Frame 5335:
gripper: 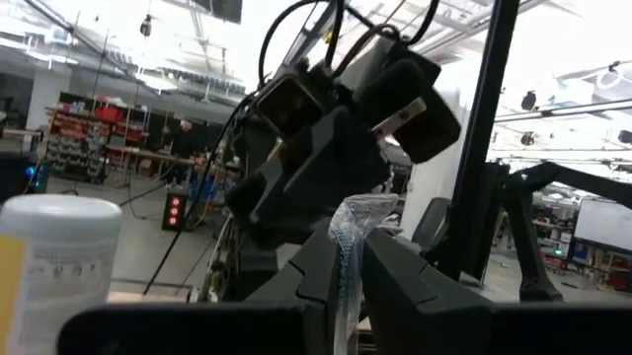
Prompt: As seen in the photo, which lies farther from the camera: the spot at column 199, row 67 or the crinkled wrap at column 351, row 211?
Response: The spot at column 199, row 67

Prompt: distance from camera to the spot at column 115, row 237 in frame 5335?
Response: 37 centimetres

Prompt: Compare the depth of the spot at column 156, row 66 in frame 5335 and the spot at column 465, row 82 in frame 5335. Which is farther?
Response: The spot at column 156, row 66 in frame 5335

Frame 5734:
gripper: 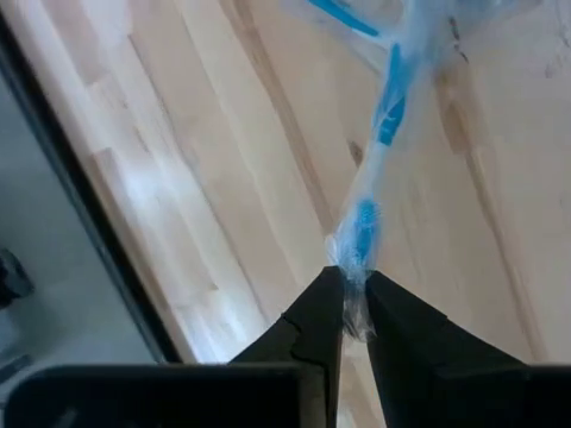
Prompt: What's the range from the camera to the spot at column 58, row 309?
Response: 229 centimetres

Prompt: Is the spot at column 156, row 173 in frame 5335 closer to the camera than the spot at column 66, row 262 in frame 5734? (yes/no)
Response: No

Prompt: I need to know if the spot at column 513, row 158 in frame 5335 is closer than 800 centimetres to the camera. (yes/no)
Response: Yes

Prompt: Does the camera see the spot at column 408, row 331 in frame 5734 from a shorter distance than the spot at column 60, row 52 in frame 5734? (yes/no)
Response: Yes

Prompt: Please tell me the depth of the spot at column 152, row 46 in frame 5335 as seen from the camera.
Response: 489 centimetres

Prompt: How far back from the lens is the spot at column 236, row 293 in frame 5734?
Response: 37 centimetres

